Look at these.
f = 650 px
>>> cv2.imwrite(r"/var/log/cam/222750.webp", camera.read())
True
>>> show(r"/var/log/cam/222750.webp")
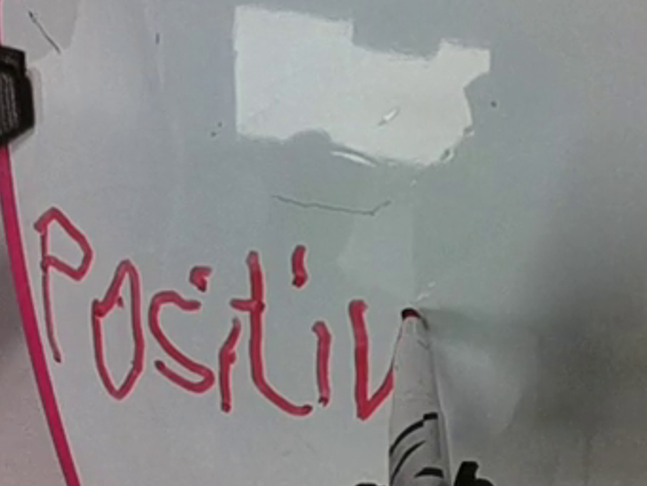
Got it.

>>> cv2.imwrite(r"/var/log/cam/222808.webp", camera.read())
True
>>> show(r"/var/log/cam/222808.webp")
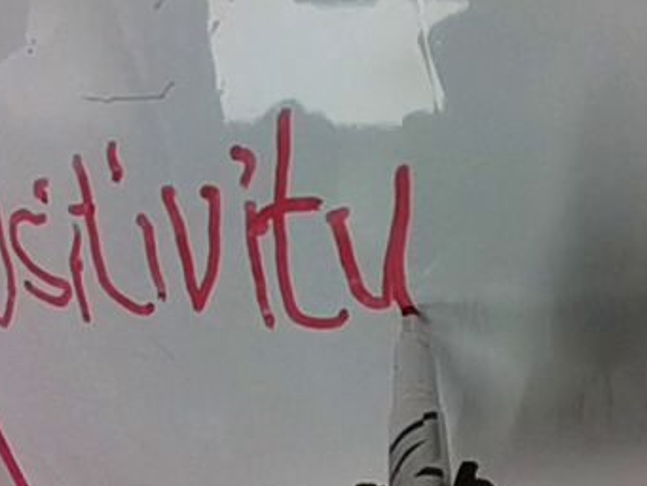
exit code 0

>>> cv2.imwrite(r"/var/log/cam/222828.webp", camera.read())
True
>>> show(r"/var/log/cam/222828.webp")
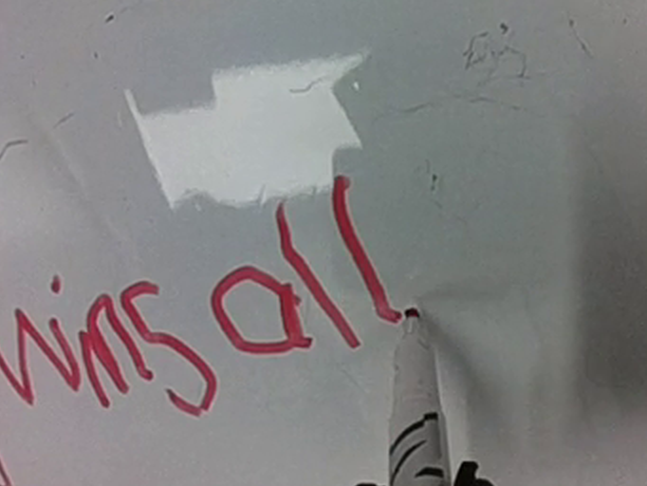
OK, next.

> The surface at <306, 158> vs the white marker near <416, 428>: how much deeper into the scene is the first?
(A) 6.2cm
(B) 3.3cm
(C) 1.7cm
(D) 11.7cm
B
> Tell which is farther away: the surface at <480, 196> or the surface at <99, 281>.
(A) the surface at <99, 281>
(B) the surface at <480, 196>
A
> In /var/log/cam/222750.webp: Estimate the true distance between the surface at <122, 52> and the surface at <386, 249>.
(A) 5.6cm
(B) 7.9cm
B
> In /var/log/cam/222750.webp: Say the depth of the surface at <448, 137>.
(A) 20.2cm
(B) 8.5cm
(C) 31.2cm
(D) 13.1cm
D
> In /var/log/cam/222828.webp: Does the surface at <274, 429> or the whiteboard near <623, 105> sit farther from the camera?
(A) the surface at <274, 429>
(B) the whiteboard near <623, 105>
A
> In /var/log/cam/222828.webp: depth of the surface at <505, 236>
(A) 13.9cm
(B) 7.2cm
A
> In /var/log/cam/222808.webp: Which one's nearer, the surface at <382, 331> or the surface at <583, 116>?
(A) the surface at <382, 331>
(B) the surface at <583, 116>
B
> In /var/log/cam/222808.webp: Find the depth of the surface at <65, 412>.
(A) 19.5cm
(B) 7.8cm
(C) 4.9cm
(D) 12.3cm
A
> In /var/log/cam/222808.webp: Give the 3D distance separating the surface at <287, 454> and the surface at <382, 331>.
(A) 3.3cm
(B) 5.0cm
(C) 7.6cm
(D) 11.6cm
B
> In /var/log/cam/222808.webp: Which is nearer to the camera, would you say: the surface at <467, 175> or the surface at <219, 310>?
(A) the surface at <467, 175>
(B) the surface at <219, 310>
A
